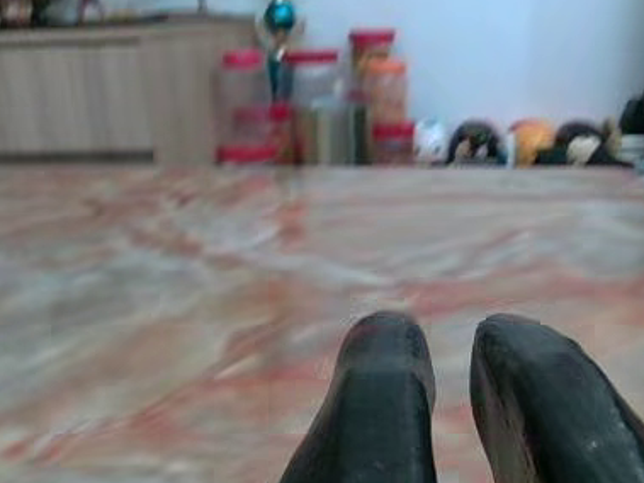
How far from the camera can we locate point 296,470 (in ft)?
0.225

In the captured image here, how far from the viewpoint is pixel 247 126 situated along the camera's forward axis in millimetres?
1278

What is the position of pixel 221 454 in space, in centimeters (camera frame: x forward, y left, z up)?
(30.7, 4.5, -9.7)

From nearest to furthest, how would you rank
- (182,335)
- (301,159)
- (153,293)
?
1. (182,335)
2. (153,293)
3. (301,159)

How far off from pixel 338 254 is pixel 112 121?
583mm

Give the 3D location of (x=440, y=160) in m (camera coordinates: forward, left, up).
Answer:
(1.420, -0.248, 0.167)

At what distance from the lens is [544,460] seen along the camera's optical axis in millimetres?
63

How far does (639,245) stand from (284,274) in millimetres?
289

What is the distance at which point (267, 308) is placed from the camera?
1.498ft

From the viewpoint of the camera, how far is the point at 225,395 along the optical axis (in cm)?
35.5

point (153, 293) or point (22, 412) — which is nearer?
point (22, 412)

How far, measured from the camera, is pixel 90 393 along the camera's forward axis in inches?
14.44

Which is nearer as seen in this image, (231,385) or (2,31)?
(231,385)

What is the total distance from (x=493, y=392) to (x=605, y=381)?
1.3 cm

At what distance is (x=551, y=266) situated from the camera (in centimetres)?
50.3

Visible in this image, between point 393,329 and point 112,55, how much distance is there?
3.183 feet

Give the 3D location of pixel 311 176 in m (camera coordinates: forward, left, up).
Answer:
(0.841, 0.012, 0.079)

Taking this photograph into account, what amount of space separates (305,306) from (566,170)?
52.7 cm

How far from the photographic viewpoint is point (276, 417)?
0.333 metres

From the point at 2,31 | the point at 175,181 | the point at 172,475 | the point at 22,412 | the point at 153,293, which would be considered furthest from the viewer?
the point at 2,31

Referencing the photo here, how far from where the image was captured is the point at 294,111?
1.247 m

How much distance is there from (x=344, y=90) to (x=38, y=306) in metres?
1.023
